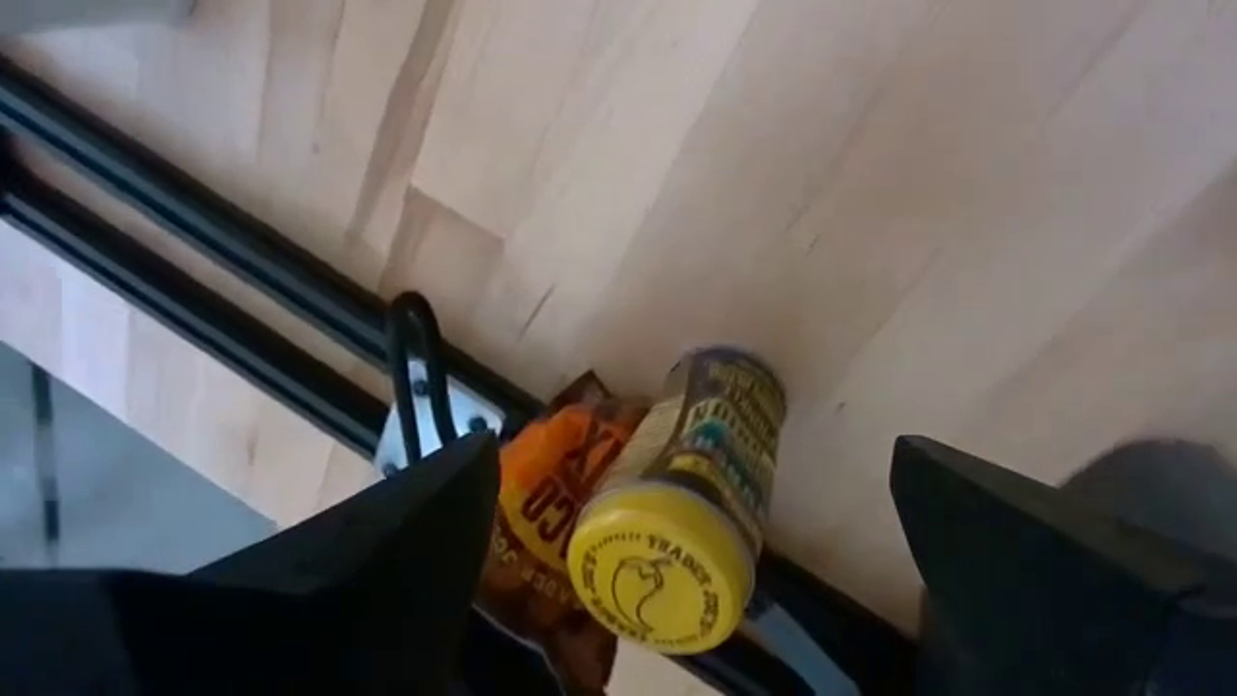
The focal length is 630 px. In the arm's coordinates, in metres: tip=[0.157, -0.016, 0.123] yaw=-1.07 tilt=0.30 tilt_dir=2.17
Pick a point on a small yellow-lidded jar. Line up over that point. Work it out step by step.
Small yellow-lidded jar: at (665, 522)
Spot straight below the gripper: (764, 273)
Error right in the picture ≈ -0.011 m
Error up in the picture ≈ -0.039 m
Picture right, in the arm's axes = (cos(yaw), sin(yaw)) = (cos(-1.07), sin(-1.07)) = (0.480, -0.877)
Picture up, in the arm's axes = (-sin(yaw), cos(yaw)) = (0.877, 0.480)
Move = error right × picture right + error up × picture up = -0.011 × (0.480, -0.877) + (-0.039) × (0.877, 0.480) = (-0.039, -0.009) m
Target = tip + move = (0.157, -0.016) + (-0.039, -0.009) = (0.118, -0.025) m
Distance to move = √((-0.039)² + (-0.009)²) = 0.040 m
Lined up to begin with (within 0.02 m)? 0.040 ≥ 0.02, so no
